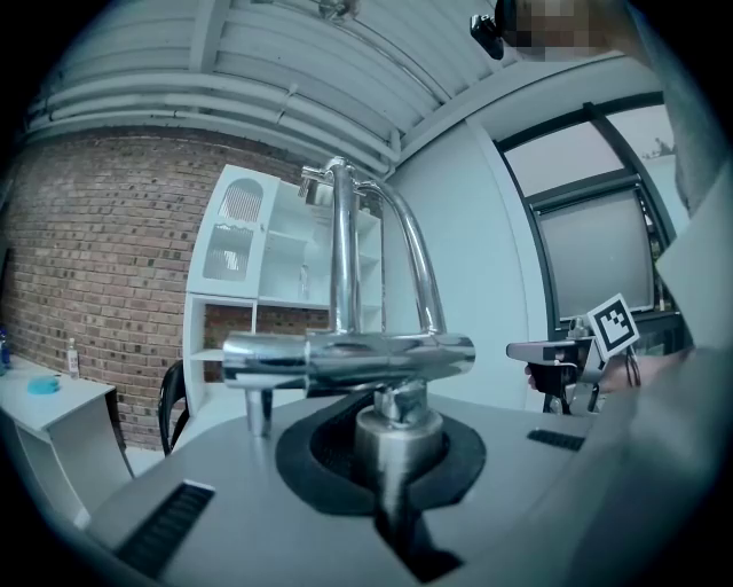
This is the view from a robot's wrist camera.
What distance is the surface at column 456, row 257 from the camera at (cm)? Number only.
102.4

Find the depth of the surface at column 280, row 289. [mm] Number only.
943

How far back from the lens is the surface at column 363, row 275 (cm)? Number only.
121.9

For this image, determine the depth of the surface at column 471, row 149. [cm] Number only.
91.7

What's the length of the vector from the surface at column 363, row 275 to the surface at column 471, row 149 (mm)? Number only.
1238

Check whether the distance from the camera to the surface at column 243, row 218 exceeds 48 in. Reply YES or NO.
NO

